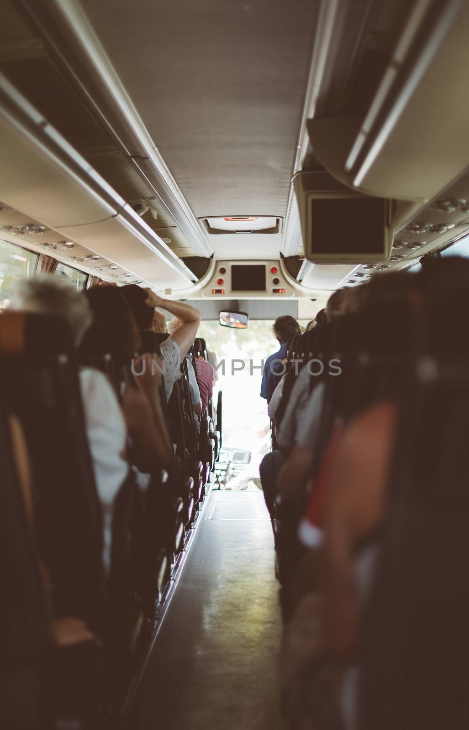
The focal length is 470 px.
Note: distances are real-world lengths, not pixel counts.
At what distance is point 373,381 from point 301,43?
7.10 feet

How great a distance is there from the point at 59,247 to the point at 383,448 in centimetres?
444

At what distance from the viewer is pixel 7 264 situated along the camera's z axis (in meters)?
4.66

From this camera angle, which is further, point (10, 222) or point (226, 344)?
point (226, 344)

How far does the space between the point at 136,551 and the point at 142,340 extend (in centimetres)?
113

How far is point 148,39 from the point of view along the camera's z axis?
2432mm

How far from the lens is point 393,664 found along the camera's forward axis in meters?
1.03

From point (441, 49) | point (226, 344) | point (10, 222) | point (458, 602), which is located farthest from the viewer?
point (226, 344)

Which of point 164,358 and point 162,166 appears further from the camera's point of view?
point 162,166

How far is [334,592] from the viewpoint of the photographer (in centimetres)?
113

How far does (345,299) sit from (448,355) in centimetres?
149

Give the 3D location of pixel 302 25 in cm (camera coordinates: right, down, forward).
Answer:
(33, -167, 233)

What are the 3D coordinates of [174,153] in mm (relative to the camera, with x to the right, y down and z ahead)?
(-499, -1771, 3951)

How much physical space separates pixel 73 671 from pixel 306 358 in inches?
66.4

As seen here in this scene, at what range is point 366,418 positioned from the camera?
3.75 feet

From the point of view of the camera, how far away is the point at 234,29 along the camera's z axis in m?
2.37

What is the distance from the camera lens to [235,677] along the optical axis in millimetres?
2443

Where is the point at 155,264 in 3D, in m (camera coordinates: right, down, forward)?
(-0.99, -1.27, 5.96)

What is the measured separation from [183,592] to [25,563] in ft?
7.68

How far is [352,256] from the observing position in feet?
12.5

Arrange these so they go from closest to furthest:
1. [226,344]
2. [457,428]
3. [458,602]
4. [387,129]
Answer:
[457,428]
[458,602]
[387,129]
[226,344]

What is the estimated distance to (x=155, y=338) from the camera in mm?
2742
